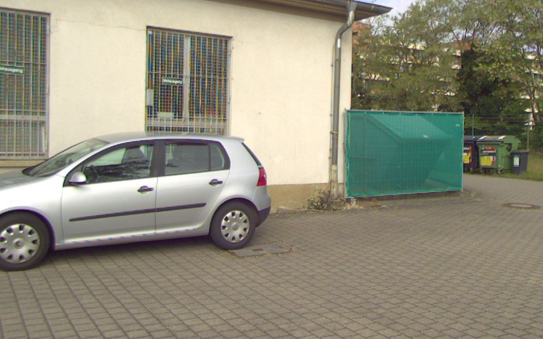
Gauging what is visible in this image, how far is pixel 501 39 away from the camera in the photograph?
1709 inches

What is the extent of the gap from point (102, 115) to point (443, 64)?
34.2 metres

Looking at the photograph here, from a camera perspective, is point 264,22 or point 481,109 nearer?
point 264,22

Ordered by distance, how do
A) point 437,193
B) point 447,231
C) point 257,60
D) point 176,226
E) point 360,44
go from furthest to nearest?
point 360,44
point 437,193
point 257,60
point 447,231
point 176,226

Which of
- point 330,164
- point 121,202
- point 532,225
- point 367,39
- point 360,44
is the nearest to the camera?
point 121,202

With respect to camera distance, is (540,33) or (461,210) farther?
(540,33)

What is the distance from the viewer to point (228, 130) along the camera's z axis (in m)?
10.3

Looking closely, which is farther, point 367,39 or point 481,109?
point 367,39

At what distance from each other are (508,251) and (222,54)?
5.99m

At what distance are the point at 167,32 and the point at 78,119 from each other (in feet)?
7.01

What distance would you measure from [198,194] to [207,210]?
0.25 metres

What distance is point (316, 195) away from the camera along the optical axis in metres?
10.7

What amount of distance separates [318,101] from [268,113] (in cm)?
121

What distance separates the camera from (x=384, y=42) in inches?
1849

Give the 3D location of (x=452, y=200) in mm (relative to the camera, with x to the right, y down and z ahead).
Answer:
(4101, 667, 12022)

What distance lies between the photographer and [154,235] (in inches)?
264

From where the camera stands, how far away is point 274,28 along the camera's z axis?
10579 mm

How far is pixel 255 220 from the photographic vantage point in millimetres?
7540

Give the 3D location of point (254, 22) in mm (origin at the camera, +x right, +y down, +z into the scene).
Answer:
(-325, -2763, 10448)

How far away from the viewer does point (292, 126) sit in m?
10.9

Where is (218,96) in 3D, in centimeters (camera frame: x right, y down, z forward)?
(-99, -132, 1014)

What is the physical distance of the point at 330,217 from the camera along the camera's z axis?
971cm

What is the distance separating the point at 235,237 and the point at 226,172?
0.84 meters
